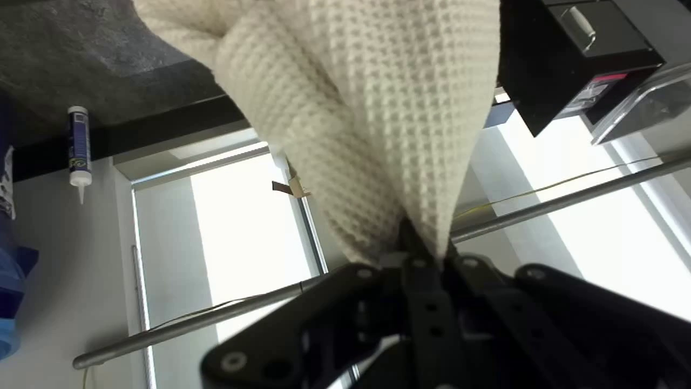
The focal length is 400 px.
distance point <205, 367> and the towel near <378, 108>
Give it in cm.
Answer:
10.4 centimetres
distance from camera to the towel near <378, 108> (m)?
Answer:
0.150 metres
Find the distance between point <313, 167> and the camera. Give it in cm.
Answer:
17.2 centimetres
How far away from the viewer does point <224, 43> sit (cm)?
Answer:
16.5 centimetres
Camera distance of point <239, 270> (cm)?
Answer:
145.1 centimetres
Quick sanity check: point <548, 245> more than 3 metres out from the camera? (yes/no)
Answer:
No
